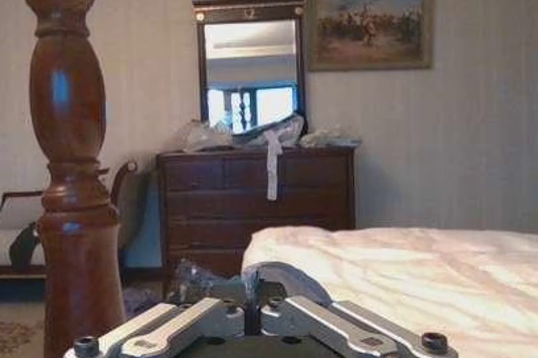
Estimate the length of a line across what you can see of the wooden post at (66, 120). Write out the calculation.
Actual size ~ 7.6 cm
Opposite edges: (33, 123), (105, 118)
Size in pixels = sqrt((105 - 33)**2 + (123 - 118)**2) = 72 px
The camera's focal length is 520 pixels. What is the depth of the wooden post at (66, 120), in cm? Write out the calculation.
Distance from the camera = focal length * actual size / size in pixels = 520 * 7.6 / 72 = 54.9 cm
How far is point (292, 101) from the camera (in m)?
3.51
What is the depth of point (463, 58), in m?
3.44
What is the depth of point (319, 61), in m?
3.51
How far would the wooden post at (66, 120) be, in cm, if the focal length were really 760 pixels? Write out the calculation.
Distance from the camera = focal length * actual size / size in pixels = 760 * 7.6 / 72 = 80.2 cm
